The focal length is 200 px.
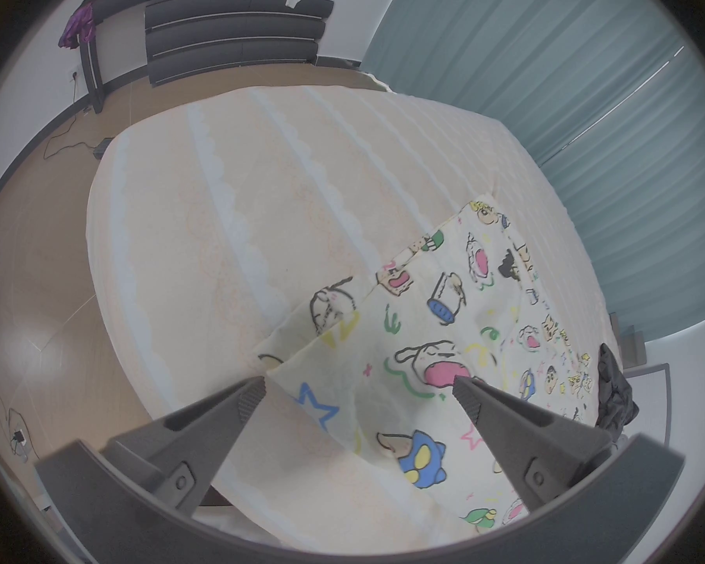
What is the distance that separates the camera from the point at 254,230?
0.13 m

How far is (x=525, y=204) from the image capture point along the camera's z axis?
35.9cm

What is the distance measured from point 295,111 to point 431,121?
283 mm

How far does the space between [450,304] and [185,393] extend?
20.0 cm

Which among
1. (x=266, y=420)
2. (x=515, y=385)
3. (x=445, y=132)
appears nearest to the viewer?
(x=266, y=420)

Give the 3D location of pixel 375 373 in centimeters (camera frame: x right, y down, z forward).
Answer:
(1.4, 5.9, 12.2)

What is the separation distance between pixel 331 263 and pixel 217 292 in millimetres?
75

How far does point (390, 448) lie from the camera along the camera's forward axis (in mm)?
105

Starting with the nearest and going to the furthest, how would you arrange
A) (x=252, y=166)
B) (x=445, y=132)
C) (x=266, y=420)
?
(x=266, y=420)
(x=252, y=166)
(x=445, y=132)

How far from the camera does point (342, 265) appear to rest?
5.64 inches

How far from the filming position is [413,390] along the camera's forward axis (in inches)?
4.92

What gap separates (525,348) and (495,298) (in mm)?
86

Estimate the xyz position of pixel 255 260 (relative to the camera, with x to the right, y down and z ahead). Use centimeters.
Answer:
(-6.2, -1.4, 12.1)

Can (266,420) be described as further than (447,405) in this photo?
No

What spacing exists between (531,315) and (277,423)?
32.1 centimetres

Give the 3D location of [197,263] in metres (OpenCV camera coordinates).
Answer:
(-0.095, -0.011, 0.107)

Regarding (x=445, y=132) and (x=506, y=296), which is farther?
(x=445, y=132)

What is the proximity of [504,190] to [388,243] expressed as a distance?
0.36 metres

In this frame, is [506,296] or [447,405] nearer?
[447,405]

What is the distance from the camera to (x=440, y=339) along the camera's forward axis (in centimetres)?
14.9

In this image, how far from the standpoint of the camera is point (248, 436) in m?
0.09

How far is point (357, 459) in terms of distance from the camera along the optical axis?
0.328 feet

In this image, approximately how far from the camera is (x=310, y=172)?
0.532ft
